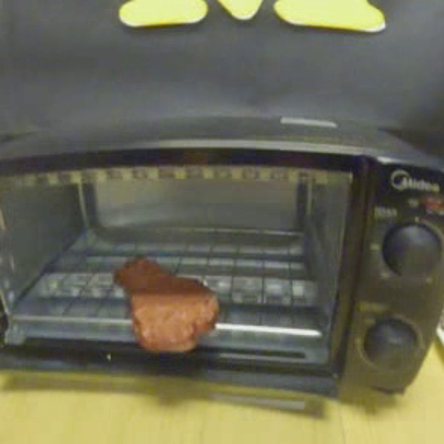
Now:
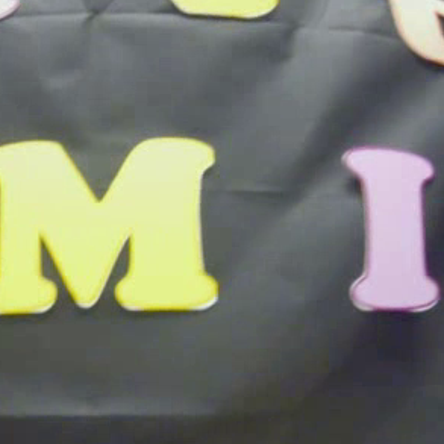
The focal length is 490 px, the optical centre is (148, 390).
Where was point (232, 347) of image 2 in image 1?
[408, 68]
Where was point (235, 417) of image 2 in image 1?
[417, 143]
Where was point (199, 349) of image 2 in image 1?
[371, 68]
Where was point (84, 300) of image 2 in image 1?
[240, 13]
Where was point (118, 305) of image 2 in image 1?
[279, 19]
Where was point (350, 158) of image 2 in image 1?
out of view
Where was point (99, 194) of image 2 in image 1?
out of view
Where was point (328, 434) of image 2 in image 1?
out of view
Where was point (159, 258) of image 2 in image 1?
out of view
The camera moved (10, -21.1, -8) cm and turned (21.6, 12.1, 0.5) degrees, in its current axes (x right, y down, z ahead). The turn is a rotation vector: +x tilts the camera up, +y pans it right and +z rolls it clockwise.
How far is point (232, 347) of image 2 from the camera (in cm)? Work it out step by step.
In image 1: (408, 68)
Lens distortion: too large to triangulate
Depth ≈ 72.6 cm
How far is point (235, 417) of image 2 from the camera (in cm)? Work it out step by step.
In image 1: (417, 143)
Lens distortion: too large to triangulate
Depth ≈ 75.0 cm
